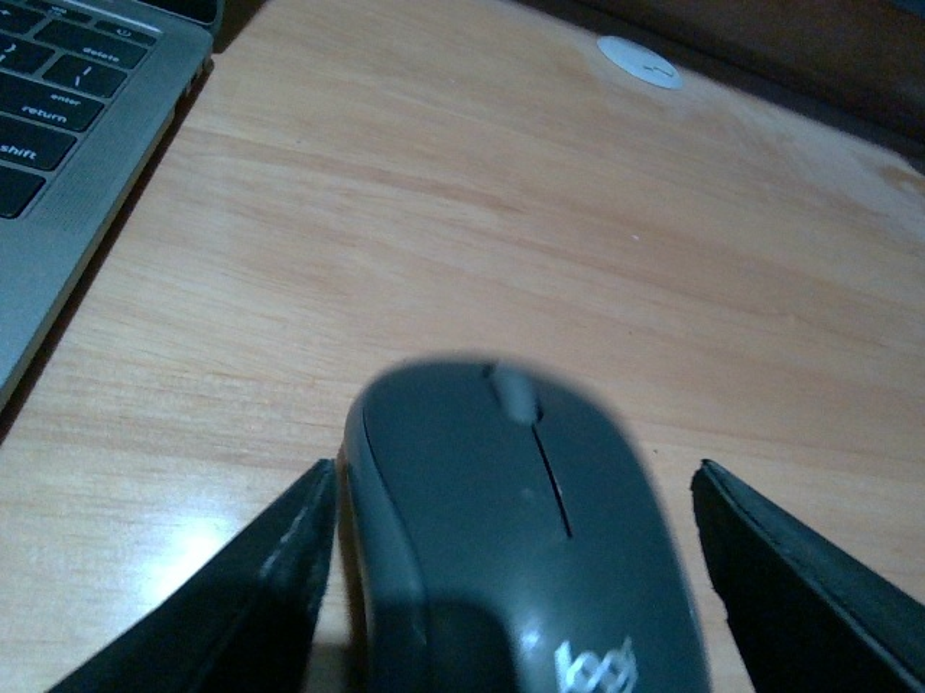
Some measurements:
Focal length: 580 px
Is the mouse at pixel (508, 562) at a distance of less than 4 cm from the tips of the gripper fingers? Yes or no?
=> Yes
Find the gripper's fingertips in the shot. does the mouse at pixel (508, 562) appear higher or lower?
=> Lower
